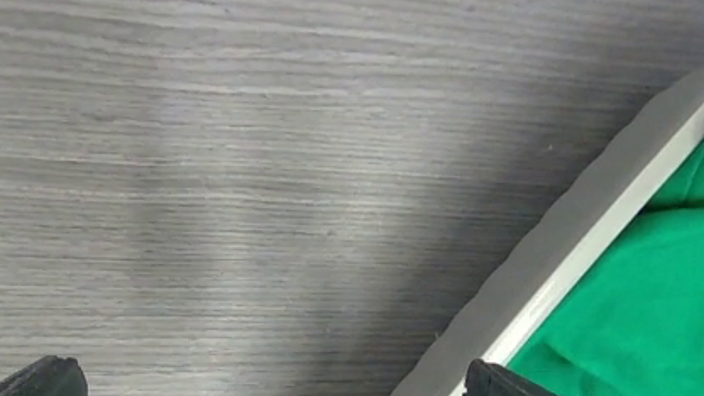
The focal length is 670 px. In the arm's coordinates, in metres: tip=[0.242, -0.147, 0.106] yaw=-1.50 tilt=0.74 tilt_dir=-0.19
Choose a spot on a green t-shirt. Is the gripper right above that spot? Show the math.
Green t-shirt: pixel (689, 339)
Where the gripper would land: (215, 302)
Offset right in the picture ≈ 0.173 m
Offset up in the picture ≈ -0.014 m
Picture right, in the arm's axes = (cos(yaw), sin(yaw)) = (cos(-1.50), sin(-1.50)) = (0.071, -0.997)
Picture up, in the arm's axes = (-sin(yaw), cos(yaw)) = (0.997, 0.071)
Move = offset right × picture right + offset up × picture up = 0.173 × (0.071, -0.997) + (-0.014) × (0.997, 0.071) = (-0.002, -0.173) m
Goal = tip + move = (0.242, -0.147) + (-0.002, -0.173) = (0.240, -0.320) m
Distance to move = √((-0.002)² + (-0.173)²) = 0.173 m
Lined up (within 0.02 m)? 0.173 ≥ 0.02, so no
